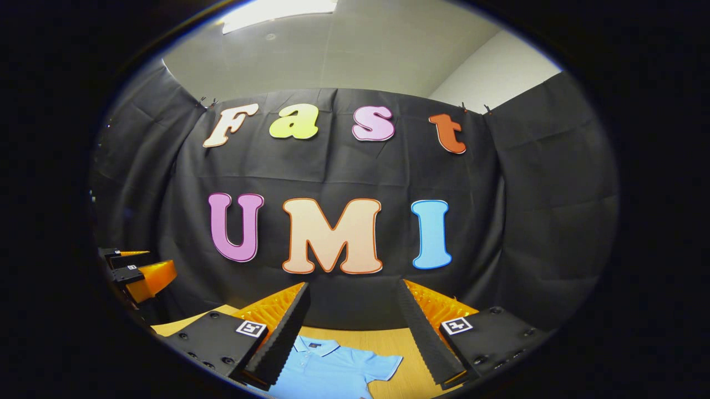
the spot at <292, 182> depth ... 64.2 centimeters
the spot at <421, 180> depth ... 69.6 centimeters
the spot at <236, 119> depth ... 67.0 centimeters
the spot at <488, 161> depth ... 76.6 centimeters
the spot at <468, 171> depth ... 73.9 centimeters
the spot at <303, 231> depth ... 59.0 centimeters
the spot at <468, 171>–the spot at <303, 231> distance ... 81.9 centimeters
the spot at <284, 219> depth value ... 59.8 centimeters
